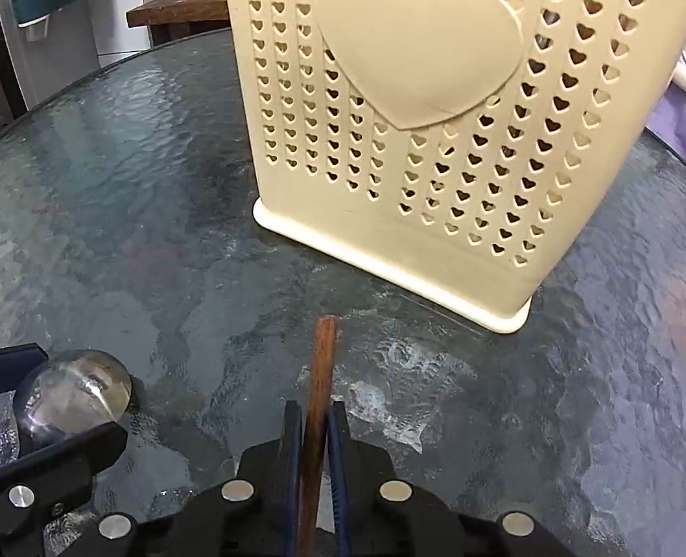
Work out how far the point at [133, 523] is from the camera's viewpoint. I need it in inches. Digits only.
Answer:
2.3
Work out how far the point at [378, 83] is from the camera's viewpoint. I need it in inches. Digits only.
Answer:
4.2
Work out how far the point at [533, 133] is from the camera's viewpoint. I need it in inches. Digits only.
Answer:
3.8
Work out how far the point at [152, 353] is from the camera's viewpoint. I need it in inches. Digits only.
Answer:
5.5
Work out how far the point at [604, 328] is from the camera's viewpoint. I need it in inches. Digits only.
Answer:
6.4
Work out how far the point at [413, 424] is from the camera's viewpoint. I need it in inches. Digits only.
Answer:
5.1
